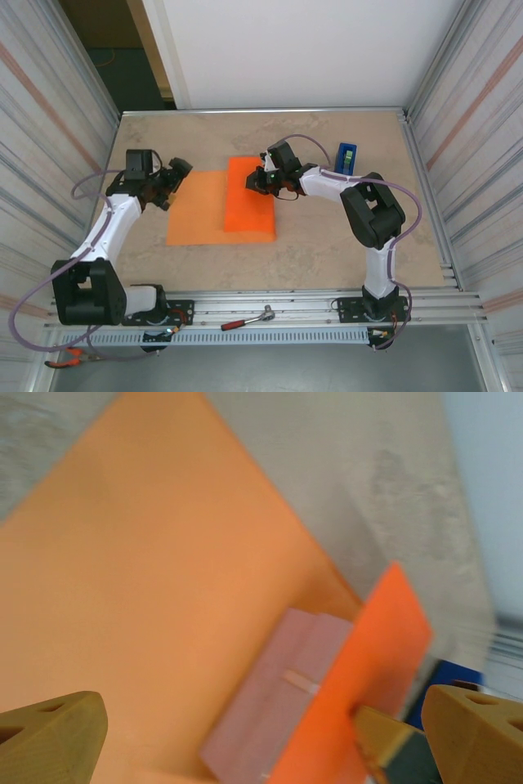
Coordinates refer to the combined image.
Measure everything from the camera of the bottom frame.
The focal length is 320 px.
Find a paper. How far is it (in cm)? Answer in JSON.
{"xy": [139, 580], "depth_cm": 20.4}
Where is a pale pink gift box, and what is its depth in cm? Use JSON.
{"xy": [274, 714], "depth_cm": 23.7}
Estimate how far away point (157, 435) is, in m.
0.195
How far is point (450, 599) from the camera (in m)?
0.546
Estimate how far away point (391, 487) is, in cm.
36.9
